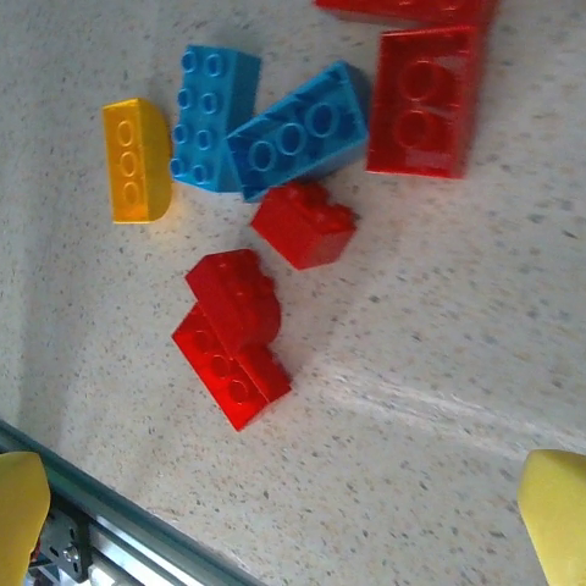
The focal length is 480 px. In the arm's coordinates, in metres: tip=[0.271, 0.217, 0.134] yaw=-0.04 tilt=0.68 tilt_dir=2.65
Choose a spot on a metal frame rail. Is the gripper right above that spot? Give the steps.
Metal frame rail: at (101, 513)
Going straight down, the gripper lands at: (461, 336)
Offset right in the image: about -0.278 m
Offset up in the image: about -0.193 m
Image right, in the arm's axes = (cos(yaw), sin(yaw)) = (cos(-0.04), sin(-0.04)) = (0.999, -0.040)
Image up, in the arm's axes = (-sin(yaw), cos(yaw)) = (0.040, 0.999)
Move = offset right * image right + offset up * image up = -0.278 * (0.999, -0.040) + (-0.193) * (0.040, 0.999) = (-0.285, -0.182) m
New position = tip + move = (0.271, 0.217) + (-0.285, -0.182) = (-0.014, 0.035) m
Length of the move = sqrt((-0.285)^2 + (-0.182)^2) = 0.338 m
Lined up (within 0.02 m)? 0.338 >= 0.02, so no
